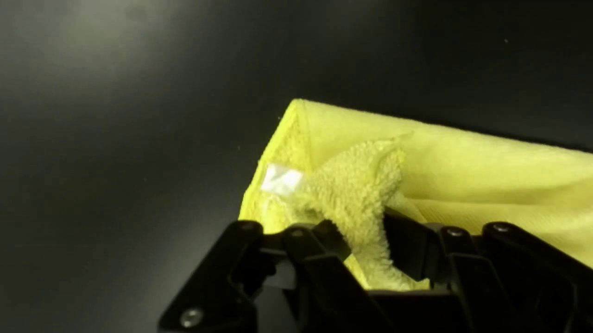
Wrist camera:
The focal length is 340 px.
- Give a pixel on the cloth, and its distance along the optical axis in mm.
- (500, 161), 188 mm
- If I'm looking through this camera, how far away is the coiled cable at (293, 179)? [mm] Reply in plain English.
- I don't see a coiled cable.
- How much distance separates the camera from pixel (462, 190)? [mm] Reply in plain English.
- 194 mm from the camera.
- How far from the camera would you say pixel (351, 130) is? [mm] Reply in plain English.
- That's 191 mm.
